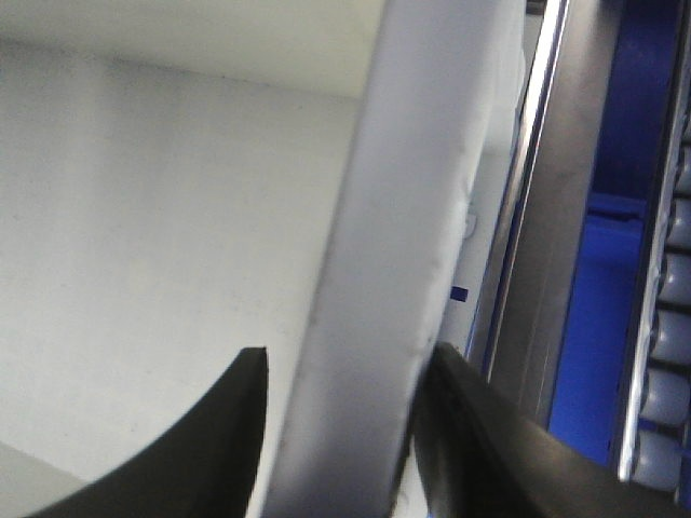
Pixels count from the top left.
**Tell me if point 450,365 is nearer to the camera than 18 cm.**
yes

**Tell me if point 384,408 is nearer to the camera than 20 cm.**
yes

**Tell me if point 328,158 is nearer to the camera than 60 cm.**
yes

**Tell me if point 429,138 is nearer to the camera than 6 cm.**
no

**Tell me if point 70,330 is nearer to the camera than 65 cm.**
yes

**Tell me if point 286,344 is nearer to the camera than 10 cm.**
no

